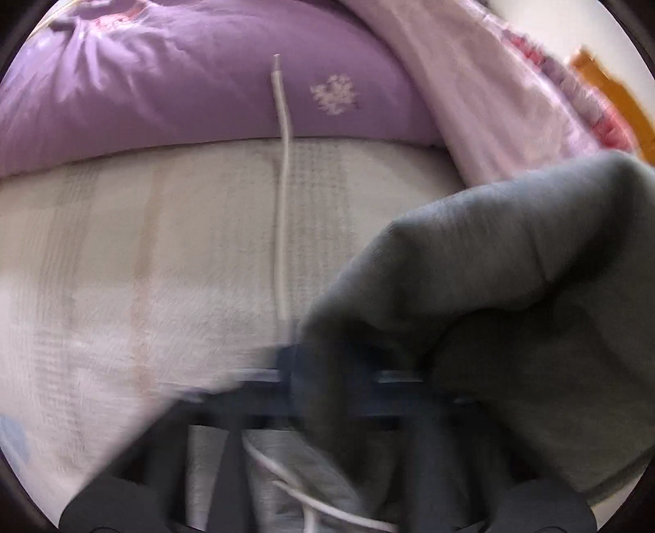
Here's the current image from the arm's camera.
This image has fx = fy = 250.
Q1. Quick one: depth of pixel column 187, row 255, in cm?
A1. 14.6 cm

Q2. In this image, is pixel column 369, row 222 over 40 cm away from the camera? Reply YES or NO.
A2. NO

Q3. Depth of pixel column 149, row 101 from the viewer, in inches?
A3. 5.3 in

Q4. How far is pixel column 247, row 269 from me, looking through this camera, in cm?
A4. 15.4 cm

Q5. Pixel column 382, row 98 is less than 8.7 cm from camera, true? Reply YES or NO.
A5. NO

